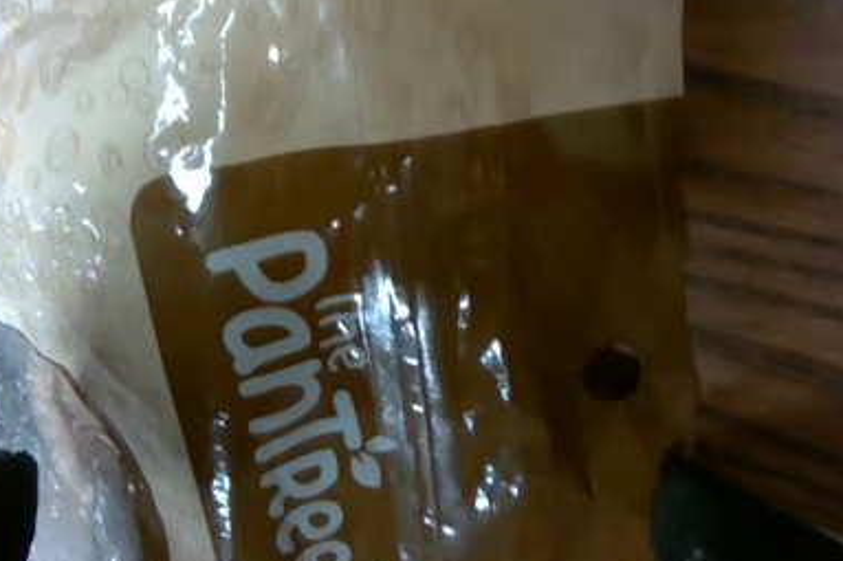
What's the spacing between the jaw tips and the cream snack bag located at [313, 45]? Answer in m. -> 0.058m
